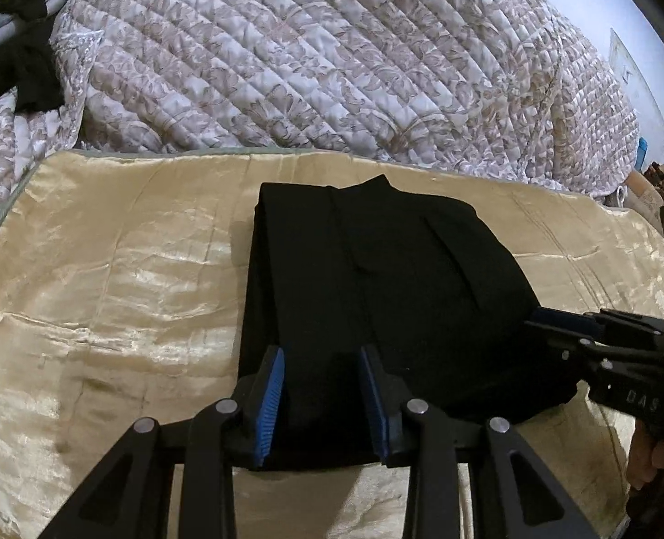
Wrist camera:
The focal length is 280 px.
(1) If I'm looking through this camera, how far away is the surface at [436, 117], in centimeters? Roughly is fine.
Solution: 34cm
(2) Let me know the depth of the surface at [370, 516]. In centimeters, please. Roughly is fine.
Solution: 9cm
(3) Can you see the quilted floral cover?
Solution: yes
